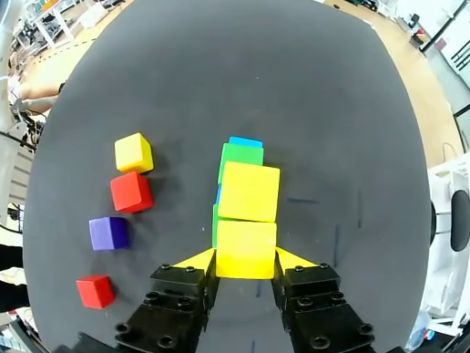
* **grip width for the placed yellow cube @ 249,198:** 29 millimetres
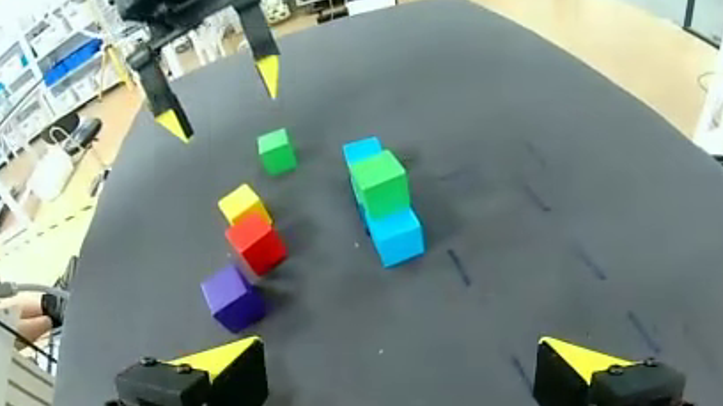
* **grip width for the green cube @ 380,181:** 32 millimetres
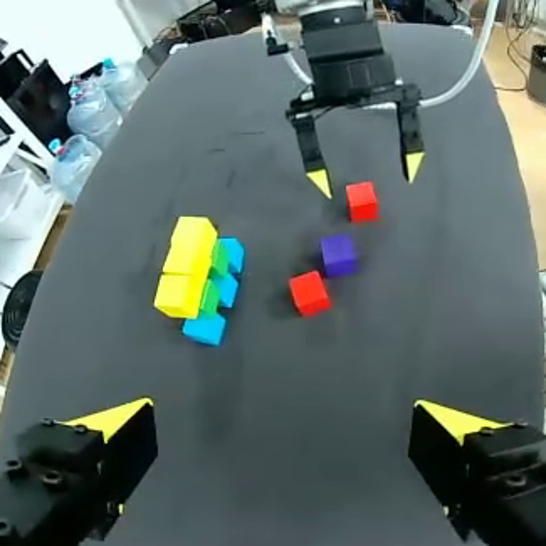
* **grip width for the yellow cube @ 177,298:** 38 millimetres
